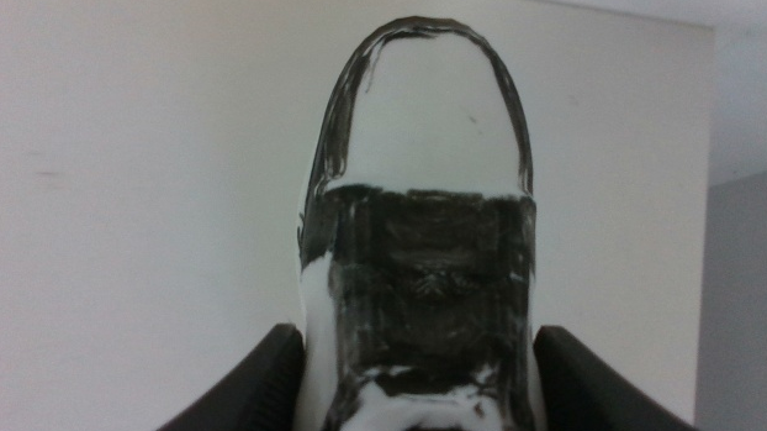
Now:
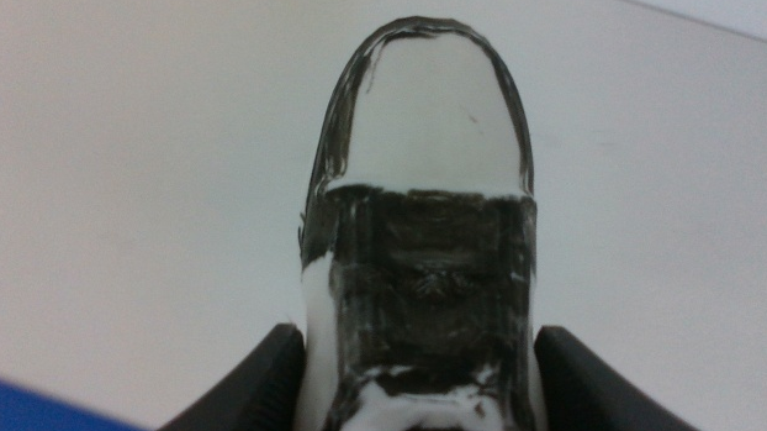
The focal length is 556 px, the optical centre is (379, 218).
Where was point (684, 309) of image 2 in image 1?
hidden
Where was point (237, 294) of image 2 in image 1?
out of view
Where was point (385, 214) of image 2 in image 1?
moved
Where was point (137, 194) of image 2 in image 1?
out of view
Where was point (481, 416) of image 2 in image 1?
on the gripper
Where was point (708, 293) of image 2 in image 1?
hidden
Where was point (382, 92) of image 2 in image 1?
moved
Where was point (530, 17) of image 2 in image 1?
out of view
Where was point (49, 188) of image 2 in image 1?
out of view
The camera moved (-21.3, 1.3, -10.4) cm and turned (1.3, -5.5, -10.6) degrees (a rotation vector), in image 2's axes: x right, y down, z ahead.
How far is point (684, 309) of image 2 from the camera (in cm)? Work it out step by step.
Same point in image 1: hidden, so can't triangulate
Depth by eye ≈ 29.0 cm
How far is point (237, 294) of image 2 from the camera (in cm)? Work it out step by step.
Same point in image 1: out of view, so can't triangulate
Depth by eye ≈ 29.0 cm
